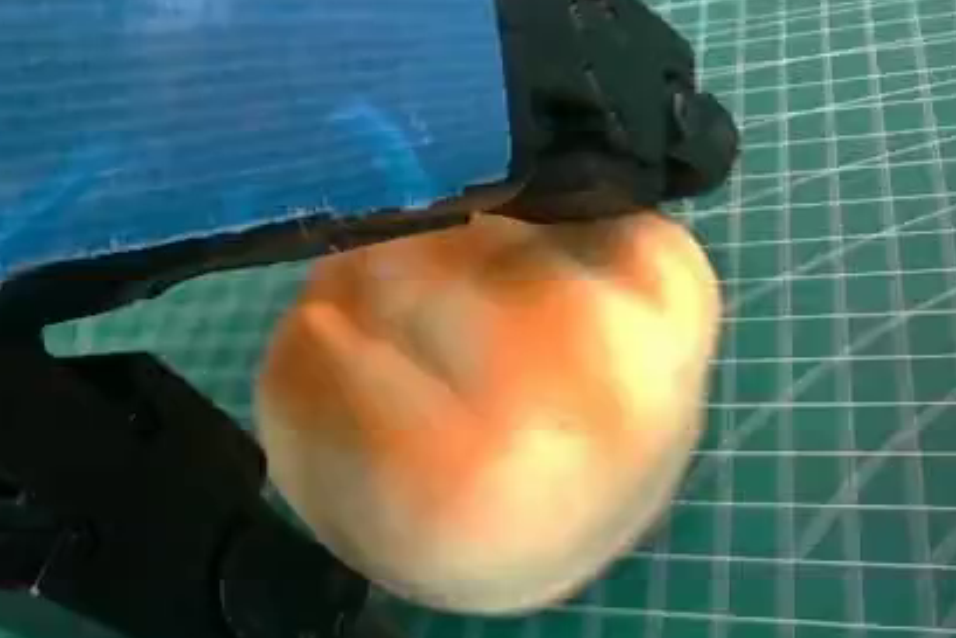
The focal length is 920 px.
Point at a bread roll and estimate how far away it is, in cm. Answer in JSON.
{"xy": [480, 391], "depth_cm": 12.3}
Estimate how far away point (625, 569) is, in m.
0.147
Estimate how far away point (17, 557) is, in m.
0.074
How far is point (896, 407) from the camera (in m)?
0.150
